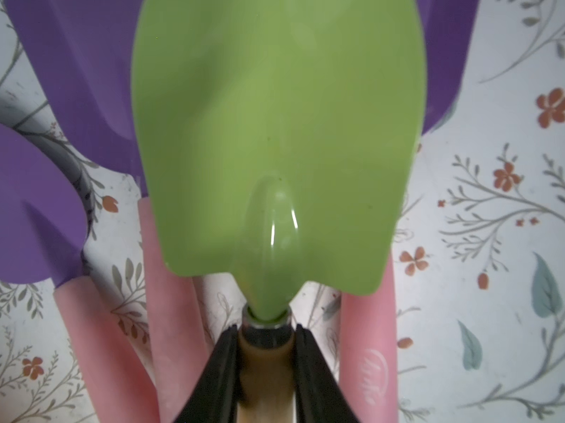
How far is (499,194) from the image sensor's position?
0.411 feet

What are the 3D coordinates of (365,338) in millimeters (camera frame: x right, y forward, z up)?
(35, 105, -51)

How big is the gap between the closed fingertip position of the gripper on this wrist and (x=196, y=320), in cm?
3.9

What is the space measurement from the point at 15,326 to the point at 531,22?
317 mm

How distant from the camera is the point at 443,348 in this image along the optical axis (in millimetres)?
133

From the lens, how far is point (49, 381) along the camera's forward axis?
5.45 inches

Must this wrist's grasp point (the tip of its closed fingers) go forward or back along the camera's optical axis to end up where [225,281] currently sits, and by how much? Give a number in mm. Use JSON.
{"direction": "forward", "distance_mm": 35}

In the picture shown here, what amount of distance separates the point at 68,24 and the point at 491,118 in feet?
0.671

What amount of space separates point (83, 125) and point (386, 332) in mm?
172

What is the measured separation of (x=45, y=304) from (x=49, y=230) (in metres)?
0.044

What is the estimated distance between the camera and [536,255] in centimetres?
12.8

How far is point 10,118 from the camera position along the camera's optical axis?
0.125m

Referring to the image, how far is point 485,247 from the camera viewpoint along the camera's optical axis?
12.8 centimetres

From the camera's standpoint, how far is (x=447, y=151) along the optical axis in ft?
0.405

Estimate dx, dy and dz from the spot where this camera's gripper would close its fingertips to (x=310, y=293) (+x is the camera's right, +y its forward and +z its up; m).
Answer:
(0.019, 0.035, 0.008)

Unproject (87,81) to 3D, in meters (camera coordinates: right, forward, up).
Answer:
(-0.096, 0.110, 0.060)

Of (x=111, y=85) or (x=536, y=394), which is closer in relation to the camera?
(x=111, y=85)

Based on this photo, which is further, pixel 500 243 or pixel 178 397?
pixel 500 243

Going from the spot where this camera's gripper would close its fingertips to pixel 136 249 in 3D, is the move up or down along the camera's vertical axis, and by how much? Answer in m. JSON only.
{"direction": "up", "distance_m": 0.029}

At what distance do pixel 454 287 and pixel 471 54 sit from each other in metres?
0.108

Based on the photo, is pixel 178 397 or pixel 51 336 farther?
pixel 51 336

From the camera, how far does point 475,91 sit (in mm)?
121

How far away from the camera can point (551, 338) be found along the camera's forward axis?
0.432 ft

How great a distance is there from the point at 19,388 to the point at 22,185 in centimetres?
12.0

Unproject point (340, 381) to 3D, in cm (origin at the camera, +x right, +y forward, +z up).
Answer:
(2.5, 10.8, -7.0)
